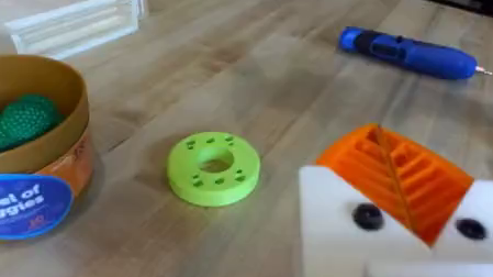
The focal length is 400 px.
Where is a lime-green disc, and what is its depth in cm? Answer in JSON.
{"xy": [213, 164], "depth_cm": 39.7}
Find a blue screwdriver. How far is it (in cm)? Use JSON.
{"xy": [440, 62], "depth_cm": 58.8}
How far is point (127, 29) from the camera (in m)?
0.623
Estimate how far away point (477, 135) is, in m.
0.499
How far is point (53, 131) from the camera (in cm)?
27.1
